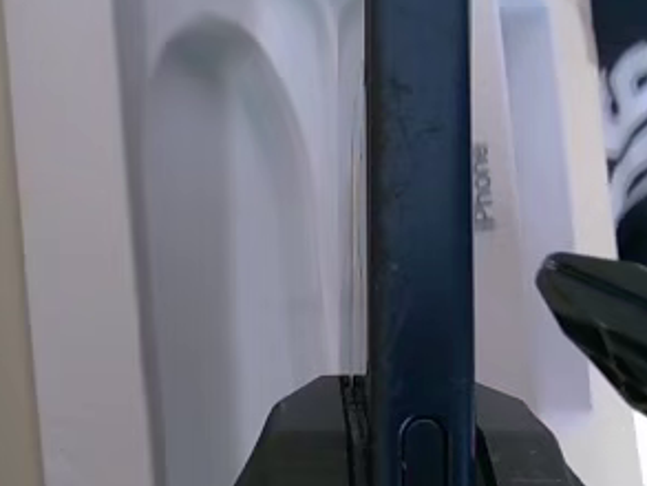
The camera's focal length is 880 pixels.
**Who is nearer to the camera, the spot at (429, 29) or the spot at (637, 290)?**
the spot at (429, 29)

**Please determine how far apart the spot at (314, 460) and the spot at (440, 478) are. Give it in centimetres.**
1.3 cm

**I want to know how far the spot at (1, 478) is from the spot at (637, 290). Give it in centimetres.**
14.5 cm

